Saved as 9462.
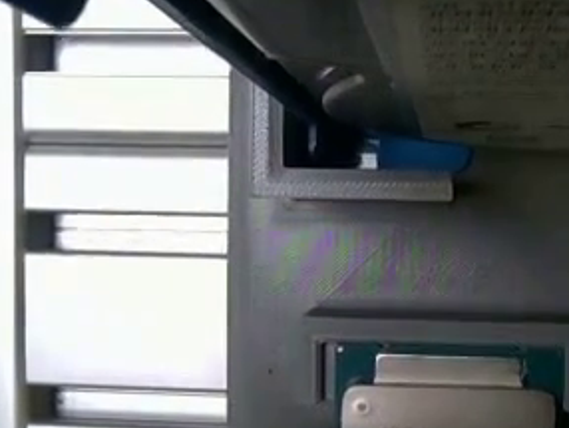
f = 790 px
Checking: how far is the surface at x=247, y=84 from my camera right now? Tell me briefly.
It's 165 millimetres away.

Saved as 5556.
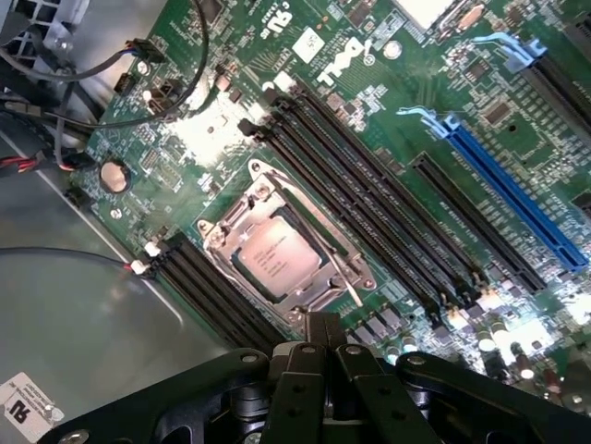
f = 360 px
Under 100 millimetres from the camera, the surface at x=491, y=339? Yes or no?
no

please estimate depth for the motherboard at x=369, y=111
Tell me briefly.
The motherboard at x=369, y=111 sits about 186 millimetres away.

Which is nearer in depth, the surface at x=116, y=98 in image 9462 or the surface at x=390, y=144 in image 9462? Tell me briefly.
The surface at x=390, y=144 in image 9462 is closer.

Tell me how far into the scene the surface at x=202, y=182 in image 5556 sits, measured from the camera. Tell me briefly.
230 millimetres from the camera.

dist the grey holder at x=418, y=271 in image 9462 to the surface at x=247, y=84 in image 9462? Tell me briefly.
About 52 millimetres, straight-line.

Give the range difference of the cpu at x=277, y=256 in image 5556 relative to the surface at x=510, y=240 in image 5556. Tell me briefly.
35 millimetres farther.

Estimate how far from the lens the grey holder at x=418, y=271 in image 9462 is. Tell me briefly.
The camera is 158 millimetres from the grey holder at x=418, y=271 in image 9462.

